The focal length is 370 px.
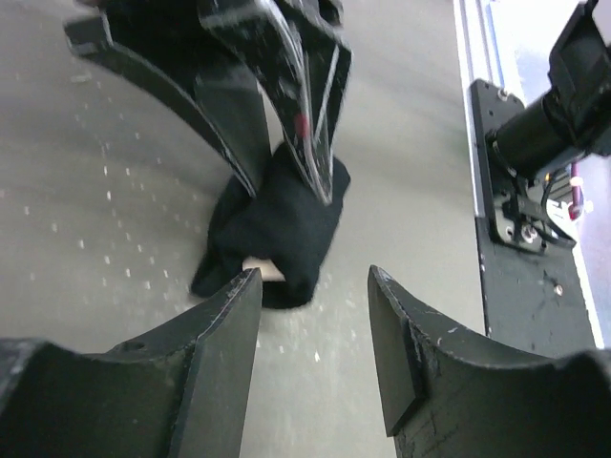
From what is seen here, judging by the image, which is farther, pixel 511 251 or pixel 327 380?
pixel 511 251

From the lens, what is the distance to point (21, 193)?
18.8 centimetres

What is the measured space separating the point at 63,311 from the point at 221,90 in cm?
12.9

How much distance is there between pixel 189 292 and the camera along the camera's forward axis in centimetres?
20.3

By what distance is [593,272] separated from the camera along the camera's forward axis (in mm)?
353

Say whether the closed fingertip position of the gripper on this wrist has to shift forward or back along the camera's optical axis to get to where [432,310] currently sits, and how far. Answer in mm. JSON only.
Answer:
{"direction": "back", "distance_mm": 49}

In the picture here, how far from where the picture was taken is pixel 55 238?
0.187 m

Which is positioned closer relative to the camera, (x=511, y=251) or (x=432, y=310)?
(x=432, y=310)

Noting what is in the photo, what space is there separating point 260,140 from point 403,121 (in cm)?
18.2

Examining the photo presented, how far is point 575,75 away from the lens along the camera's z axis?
0.878ft

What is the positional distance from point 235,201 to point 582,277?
329mm

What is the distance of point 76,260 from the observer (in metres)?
0.186

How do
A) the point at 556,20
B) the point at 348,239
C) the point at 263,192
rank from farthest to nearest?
1. the point at 556,20
2. the point at 348,239
3. the point at 263,192

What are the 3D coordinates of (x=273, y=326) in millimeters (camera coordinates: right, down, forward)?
(-21, 56, 214)

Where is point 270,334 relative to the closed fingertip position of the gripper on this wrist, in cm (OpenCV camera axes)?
(-2.4, 4.0, 6.2)

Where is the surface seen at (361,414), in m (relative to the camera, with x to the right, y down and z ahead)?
(0.029, 0.107, 0.214)

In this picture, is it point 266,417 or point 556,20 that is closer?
point 266,417

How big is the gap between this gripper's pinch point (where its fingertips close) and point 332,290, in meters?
0.093

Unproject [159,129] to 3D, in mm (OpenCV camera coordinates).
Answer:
(-95, -64, 235)

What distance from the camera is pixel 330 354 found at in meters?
0.221

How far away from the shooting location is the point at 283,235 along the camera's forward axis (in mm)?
178

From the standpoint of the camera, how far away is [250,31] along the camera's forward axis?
115 millimetres

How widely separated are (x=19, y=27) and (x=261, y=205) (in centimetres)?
19.1

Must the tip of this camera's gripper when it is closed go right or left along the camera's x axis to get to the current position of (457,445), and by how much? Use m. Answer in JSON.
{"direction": "right", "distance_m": 0.024}

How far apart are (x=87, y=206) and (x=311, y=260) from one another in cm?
12.5

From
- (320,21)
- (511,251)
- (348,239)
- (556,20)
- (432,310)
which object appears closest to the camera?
(432,310)

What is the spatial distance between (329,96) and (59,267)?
16.0cm
